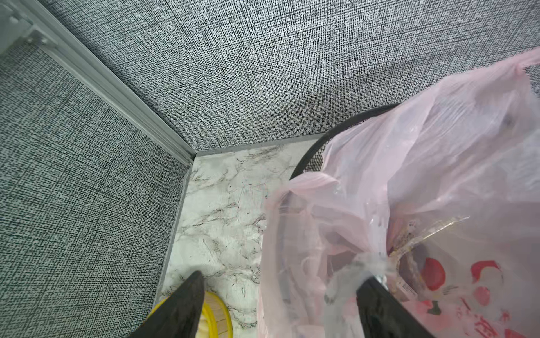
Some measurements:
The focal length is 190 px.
Of pixel 110,168 and pixel 174,108, the one farther from the camera is pixel 174,108.
Pixel 91,96 appears at a camera distance of 40.0 cm.
The distance of pixel 217,65 from pixel 110,168 is about 32.0 cm.
